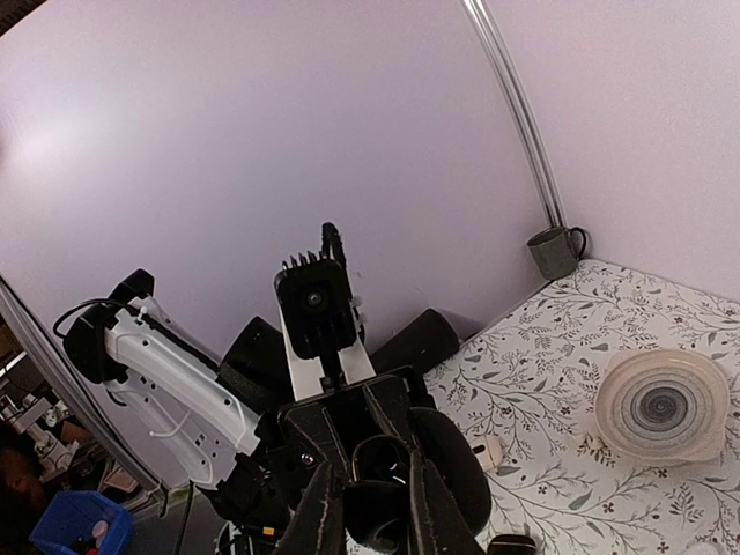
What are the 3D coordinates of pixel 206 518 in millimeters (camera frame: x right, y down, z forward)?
(-294, 432, 567)

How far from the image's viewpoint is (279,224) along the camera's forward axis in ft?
2.102

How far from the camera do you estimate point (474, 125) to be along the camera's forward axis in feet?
2.323

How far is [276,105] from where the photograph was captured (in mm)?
591

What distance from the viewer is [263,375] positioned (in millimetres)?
278

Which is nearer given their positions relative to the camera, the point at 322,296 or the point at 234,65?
the point at 322,296

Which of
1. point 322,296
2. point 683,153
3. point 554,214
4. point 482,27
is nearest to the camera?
point 322,296

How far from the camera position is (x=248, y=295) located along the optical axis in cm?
65.0

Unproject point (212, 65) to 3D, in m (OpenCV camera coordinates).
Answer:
(-0.257, -0.338, 0.538)

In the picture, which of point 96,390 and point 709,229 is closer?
point 709,229

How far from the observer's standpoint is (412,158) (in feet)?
2.249

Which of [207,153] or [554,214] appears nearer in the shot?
[207,153]

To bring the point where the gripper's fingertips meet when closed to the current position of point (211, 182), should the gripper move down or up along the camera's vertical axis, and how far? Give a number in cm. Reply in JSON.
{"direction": "up", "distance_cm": 20.2}

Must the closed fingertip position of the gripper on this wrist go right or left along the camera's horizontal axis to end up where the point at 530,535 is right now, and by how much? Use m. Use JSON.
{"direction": "right", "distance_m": 0.175}

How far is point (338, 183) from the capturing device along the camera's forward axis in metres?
0.656

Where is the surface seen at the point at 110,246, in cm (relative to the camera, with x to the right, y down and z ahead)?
(-43.3, -4.7, 55.4)

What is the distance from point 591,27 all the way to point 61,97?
85.7cm

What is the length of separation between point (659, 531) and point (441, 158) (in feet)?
2.187

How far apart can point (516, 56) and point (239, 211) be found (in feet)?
1.934

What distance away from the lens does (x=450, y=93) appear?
2.222ft

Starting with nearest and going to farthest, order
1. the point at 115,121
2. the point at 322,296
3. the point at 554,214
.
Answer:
the point at 322,296 → the point at 115,121 → the point at 554,214

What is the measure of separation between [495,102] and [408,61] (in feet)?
0.648

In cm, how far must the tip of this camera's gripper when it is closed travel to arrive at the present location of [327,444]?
7.7

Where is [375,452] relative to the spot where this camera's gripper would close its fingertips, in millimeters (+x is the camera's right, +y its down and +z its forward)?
(0, 14, 44)

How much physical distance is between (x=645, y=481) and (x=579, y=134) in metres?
0.577

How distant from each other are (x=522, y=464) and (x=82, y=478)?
125.8 centimetres

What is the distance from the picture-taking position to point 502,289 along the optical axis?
81.7cm
